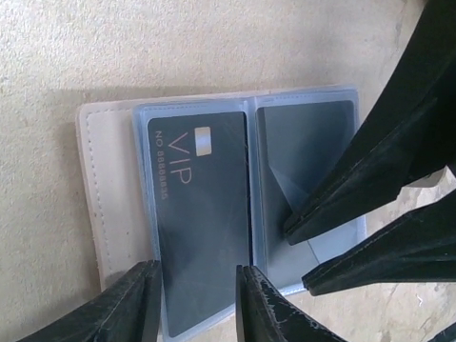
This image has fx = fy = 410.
Estimate the physical length of the thin dark credit card near (197, 144) from the picture.
A. 2.1cm B. 8.5cm C. 17.1cm D. 4.2cm
B
Camera-to-thin dark credit card near (197, 144) range?
A. 9.1cm B. 15.7cm C. 3.0cm D. 5.2cm
B
